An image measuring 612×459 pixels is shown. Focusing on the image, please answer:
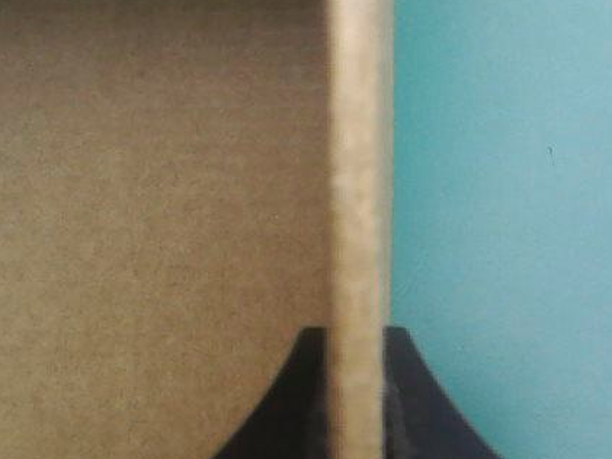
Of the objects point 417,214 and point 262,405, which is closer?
point 262,405

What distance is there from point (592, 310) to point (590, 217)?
0.052m

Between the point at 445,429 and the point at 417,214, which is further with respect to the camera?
the point at 417,214

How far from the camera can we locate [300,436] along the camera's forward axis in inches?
3.38

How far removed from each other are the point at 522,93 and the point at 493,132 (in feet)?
0.103

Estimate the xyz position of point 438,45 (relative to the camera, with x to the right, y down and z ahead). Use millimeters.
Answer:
(85, -119, 454)

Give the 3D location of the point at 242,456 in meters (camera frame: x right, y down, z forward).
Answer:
(-0.007, 0.025, 0.082)

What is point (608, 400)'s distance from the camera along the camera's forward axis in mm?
343

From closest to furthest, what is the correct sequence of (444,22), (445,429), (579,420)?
(445,429)
(579,420)
(444,22)

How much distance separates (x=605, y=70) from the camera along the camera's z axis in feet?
1.353

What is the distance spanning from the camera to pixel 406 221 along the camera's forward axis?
0.412 meters

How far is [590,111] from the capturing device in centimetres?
40.5

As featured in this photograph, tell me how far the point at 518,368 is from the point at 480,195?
3.92 inches

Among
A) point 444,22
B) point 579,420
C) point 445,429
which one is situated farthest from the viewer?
point 444,22

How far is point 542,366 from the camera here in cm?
35.8

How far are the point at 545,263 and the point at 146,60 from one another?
26.7 centimetres

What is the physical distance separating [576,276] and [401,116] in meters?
0.143

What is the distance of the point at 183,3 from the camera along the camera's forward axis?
7.00 inches

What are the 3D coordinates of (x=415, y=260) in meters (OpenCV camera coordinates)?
(0.061, 0.018, 0.401)

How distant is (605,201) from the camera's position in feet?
1.255

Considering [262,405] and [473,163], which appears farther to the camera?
[473,163]

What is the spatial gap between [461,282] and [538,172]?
7.9 cm

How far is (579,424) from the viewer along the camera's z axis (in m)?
0.343
